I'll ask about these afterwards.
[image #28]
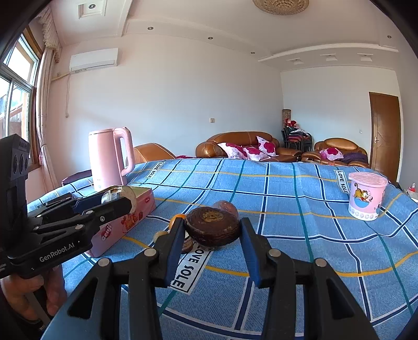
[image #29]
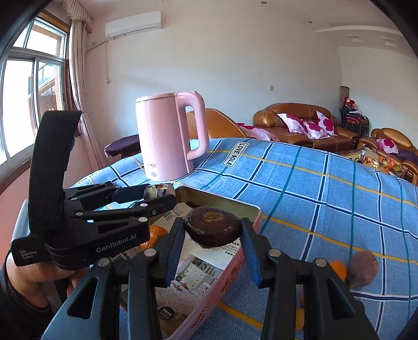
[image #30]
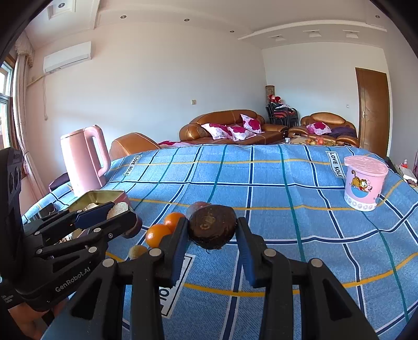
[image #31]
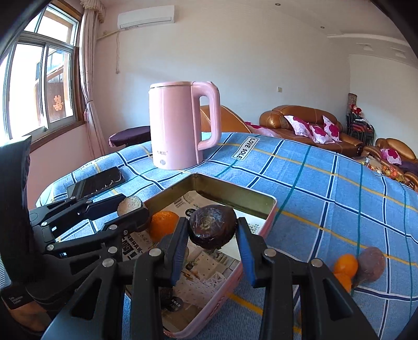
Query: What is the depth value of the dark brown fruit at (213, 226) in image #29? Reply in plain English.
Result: The camera is 10.6cm from the dark brown fruit at (213, 226) in image #29.
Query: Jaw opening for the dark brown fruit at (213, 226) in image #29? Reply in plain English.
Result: My estimate is 3.8cm.
